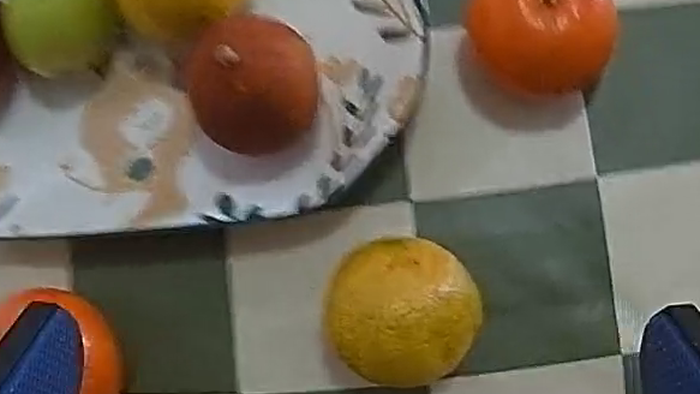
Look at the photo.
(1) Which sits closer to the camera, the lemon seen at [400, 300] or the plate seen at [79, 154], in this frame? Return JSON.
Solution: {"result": "lemon"}
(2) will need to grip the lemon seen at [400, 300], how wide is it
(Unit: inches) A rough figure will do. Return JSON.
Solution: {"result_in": 2}
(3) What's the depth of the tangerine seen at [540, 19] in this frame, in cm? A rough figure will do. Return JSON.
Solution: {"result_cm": 27}
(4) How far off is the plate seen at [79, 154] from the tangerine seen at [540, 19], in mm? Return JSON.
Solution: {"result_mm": 211}
